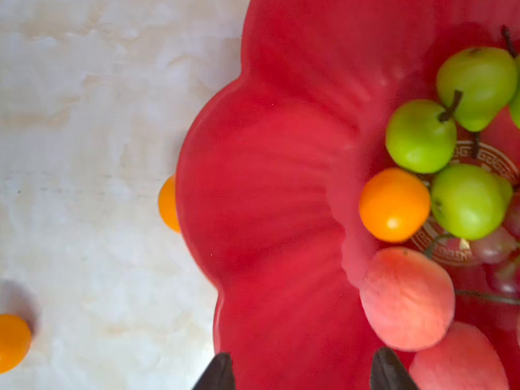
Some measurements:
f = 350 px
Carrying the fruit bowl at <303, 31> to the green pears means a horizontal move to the right in the frame.
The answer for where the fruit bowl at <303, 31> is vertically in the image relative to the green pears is up.
